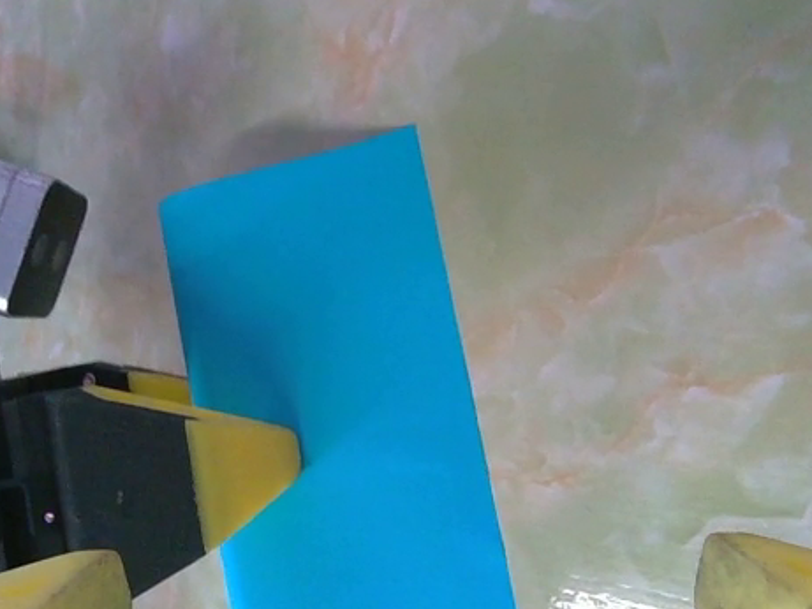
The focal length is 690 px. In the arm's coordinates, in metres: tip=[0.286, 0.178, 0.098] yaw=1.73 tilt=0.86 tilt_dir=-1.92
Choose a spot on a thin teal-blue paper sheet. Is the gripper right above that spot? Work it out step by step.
Thin teal-blue paper sheet: pixel (370, 594)
Where the gripper would land: (681, 447)
Gap right in the picture ~ -0.080 m
Gap up in the picture ~ -0.052 m
Picture right, in the arm's axes = (cos(yaw), sin(yaw)) = (cos(1.73), sin(1.73)) = (-0.159, 0.987)
Picture up, in the arm's axes = (-sin(yaw), cos(yaw)) = (-0.987, -0.159)
Move = gap right * picture right + gap up * picture up = -0.080 * (-0.159, 0.987) + (-0.052) * (-0.987, -0.159) = (0.064, -0.071) m
Goal = tip + move = (0.286, 0.178) + (0.064, -0.071) = (0.350, 0.107) m
Length of the move = sqrt(0.064**2 + (-0.071)**2) = 0.096 m
Lined up (within 0.02 m)? 0.096 >= 0.02, so no
